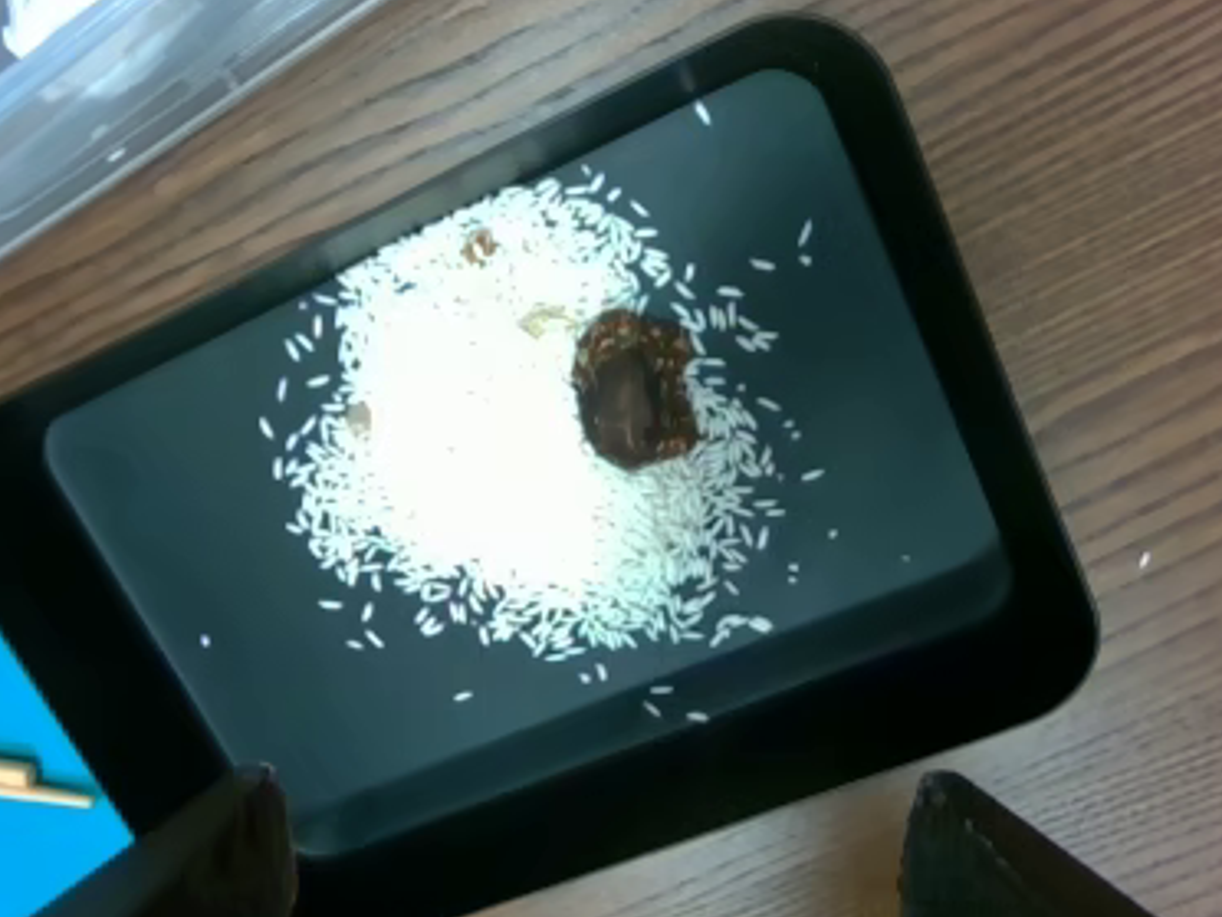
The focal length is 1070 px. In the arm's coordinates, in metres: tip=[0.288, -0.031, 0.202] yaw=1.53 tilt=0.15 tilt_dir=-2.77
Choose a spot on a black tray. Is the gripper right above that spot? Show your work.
Black tray: at (905, 672)
Going straight down, the gripper lands at: (643, 347)
Error right in the image ≈ 0.078 m
Error up in the image ≈ -0.095 m
Image right, in the arm's axes = (cos(yaw), sin(yaw)) = (cos(1.53), sin(1.53)) = (0.041, 0.999)
Image up, in the arm's axes = (-sin(yaw), cos(yaw)) = (-0.999, 0.041)
Move = error right * image right + error up * image up = 0.078 * (0.041, 0.999) + (-0.095) * (-0.999, 0.041) = (0.098, 0.074) m
New position = tip + move = (0.288, -0.031) + (0.098, 0.074) = (0.386, 0.043) m
Distance to move = sqrt(0.098^2 + 0.074^2) = 0.123 m
Lined up (within 0.02 m)? 0.123 >= 0.02, so no
